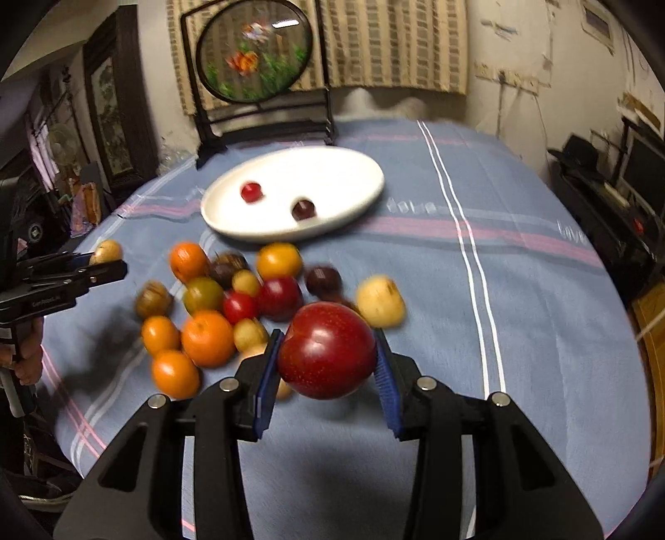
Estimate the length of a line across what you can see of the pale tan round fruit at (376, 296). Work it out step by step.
Actual span ~ 4.0 cm
Edge pixels: (368, 278), (391, 326)
Apparent span = sqrt((391 - 368)**2 + (326 - 278)**2) = 53 px
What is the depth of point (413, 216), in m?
0.289
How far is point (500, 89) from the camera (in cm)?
73.3
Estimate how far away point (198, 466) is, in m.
0.040
